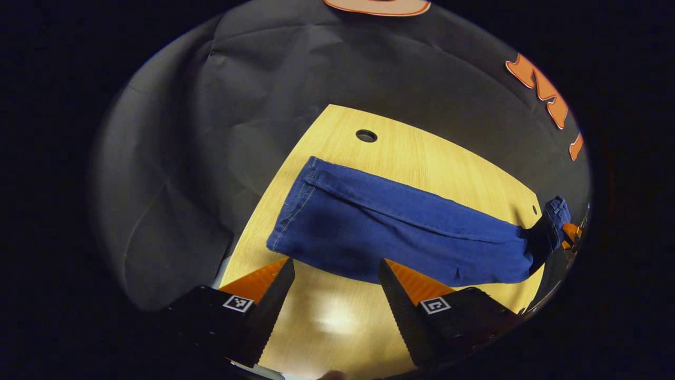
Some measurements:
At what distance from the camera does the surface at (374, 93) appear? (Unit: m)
Along the camera's viewing axis, the surface at (374, 93) is 0.36 meters out.
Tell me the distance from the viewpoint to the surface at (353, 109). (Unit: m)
From the lens, the surface at (353, 109) is about 0.42 meters away.
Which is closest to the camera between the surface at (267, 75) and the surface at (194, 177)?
Between the surface at (267, 75) and the surface at (194, 177), the one that comes first in depth is the surface at (267, 75).
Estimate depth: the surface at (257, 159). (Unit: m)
Along the camera's viewing axis, the surface at (257, 159) is 0.58 meters out.
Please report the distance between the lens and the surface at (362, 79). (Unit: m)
The estimated depth of the surface at (362, 79) from the camera is 0.32 meters.
